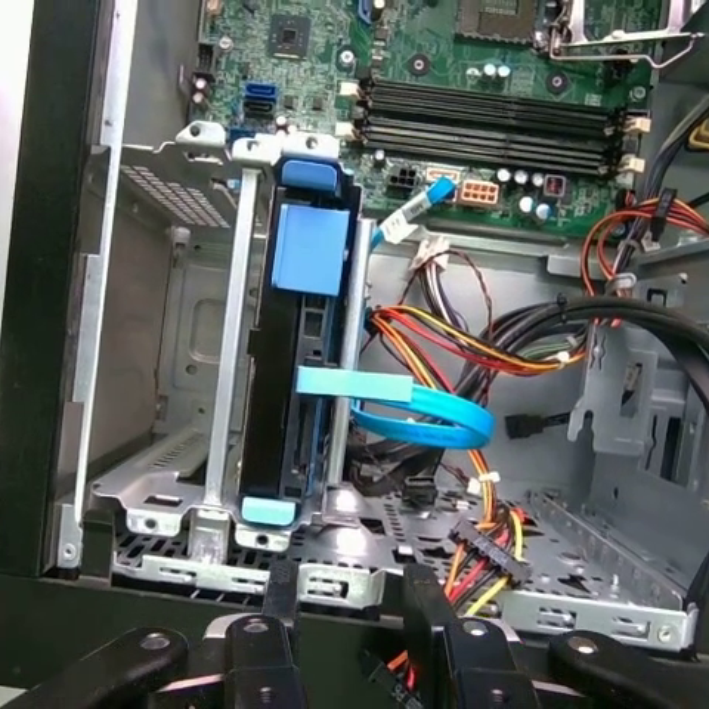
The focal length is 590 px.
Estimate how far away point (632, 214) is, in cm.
28.9
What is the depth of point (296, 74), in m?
0.318
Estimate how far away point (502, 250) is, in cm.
33.0
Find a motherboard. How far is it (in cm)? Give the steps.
Pixel: (433, 89)
Edges: (191, 88), (643, 125)
Size in pixels = √((643 - 191)² + (125 - 88)²) = 454 px
True size ≈ 23.6 cm
Depth = focal length × true size / size in pixels = 590 × 23.6 / 454 = 30.7 cm
